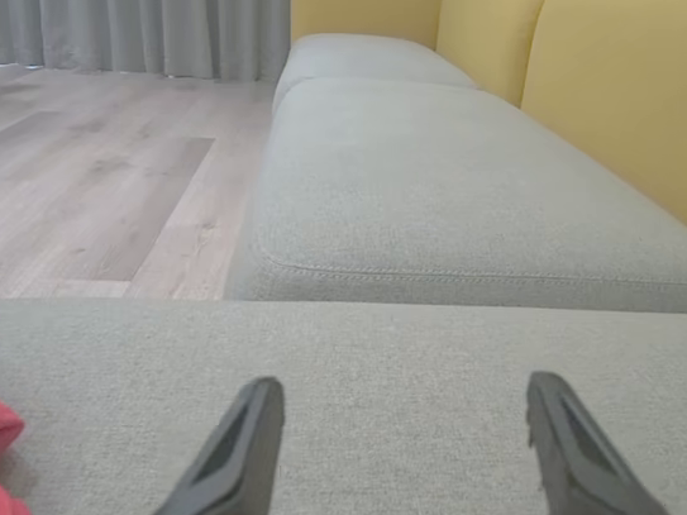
- How far is the point at column 528, row 243 located from the point at column 76, row 195?
[a] 283 centimeters
[b] 144 centimeters
- b
- What is the Euclidean distance between the point at column 109, row 214 and the point at column 42, row 194?
[a] 49 centimeters
[b] 25 centimeters
[c] 12 centimeters
[d] 96 centimeters
- b
- Distance from camera to the point at column 5, row 118: does it exceed 200 centimeters?
[a] Yes
[b] No
- a
- How far away from the viewer does the point at column 42, row 194 sit?
[a] 464 centimeters
[b] 754 centimeters
[c] 176 centimeters
[d] 285 centimeters
- c
